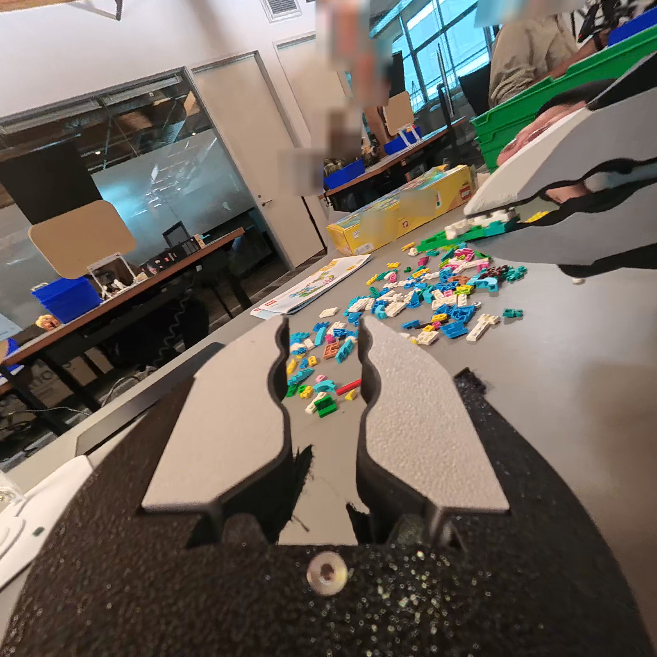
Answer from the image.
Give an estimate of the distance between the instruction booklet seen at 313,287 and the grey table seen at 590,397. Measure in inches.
I'd say 18.7 in.
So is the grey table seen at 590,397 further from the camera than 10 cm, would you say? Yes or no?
yes
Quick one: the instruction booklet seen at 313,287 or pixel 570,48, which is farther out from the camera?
Pixel 570,48 is farther.
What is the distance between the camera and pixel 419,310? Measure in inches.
About 14.1 in.
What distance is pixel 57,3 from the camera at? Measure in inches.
The camera is 117.6 in from pixel 57,3.
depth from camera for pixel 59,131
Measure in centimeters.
Somewhere near 313.8 cm.
